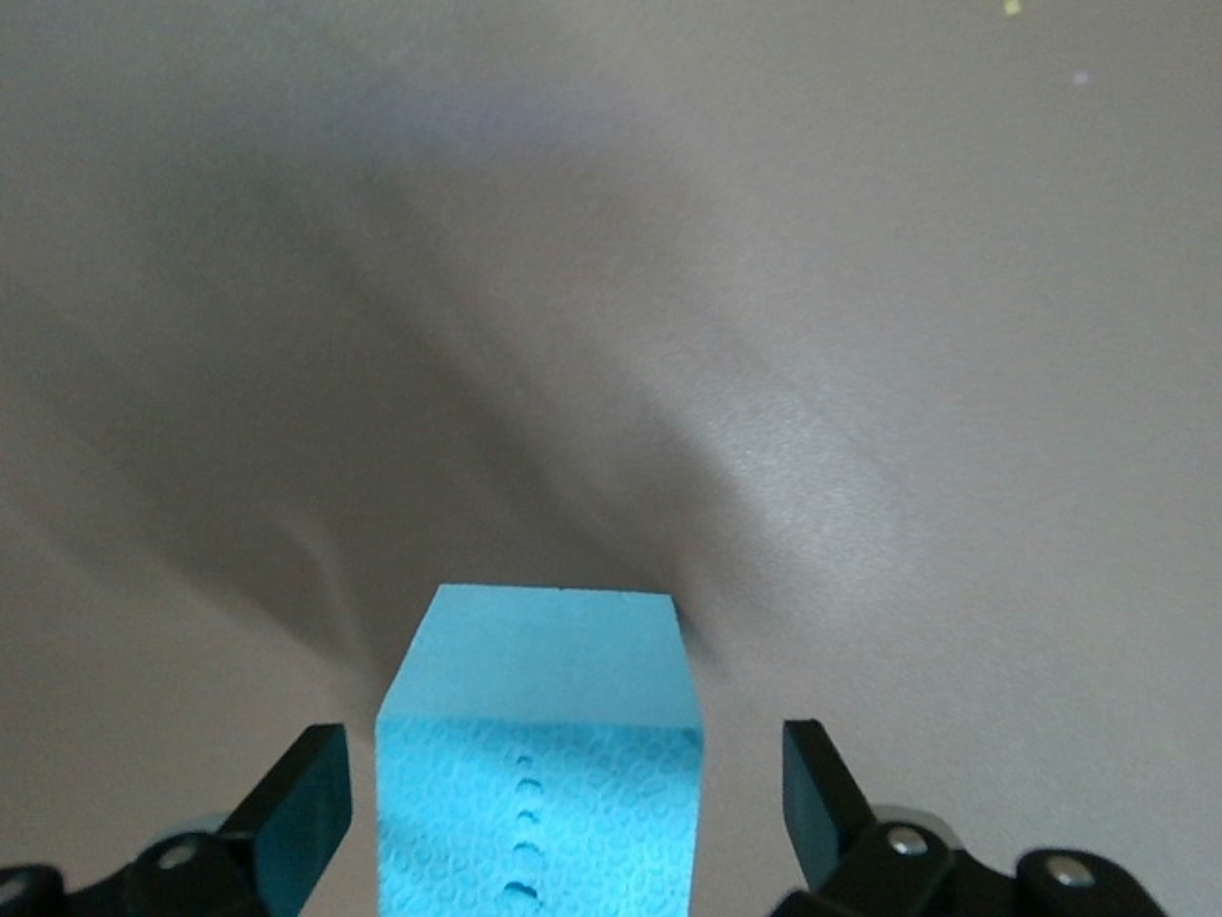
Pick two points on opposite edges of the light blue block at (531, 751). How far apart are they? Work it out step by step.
Real size ≈ 5.5 cm
Opposite edges: (377, 751), (701, 751)
Size in the image = 701 − 377 = 324 px
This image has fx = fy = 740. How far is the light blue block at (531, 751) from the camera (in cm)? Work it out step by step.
Depth = focal length × real size ÷ size in the image = 740 × 5.5 ÷ 324 = 12.6 cm
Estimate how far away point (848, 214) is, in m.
0.170
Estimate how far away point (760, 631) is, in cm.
19.2
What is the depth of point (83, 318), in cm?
16.7
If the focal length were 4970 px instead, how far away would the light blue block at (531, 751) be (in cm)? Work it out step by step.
Depth = focal length × real size ÷ size in the image = 4970 × 5.5 ÷ 324 = 84.4 cm
